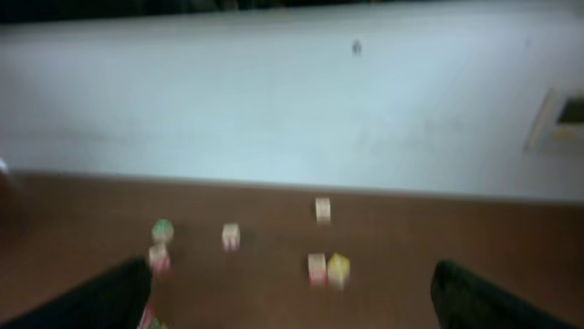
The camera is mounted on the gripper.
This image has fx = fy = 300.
[request] Is the distance from the camera to the spot at [553, 199] greater than the distance to the spot at [107, 306]?
A: No B: Yes
[reply] B: Yes
[request] Report the depth value at the spot at [478, 238].
A: 58.0 cm B: 13.2 cm C: 27.6 cm
[reply] A: 58.0 cm
[request] Which lies at the greater depth: the spot at [265, 134] or the spot at [420, 313]?
A: the spot at [420, 313] B: the spot at [265, 134]
[reply] B: the spot at [265, 134]
[request] Please compare the spot at [289, 165] and the spot at [362, 298] and say which is nearer to the camera.
A: the spot at [362, 298] B: the spot at [289, 165]
[reply] A: the spot at [362, 298]
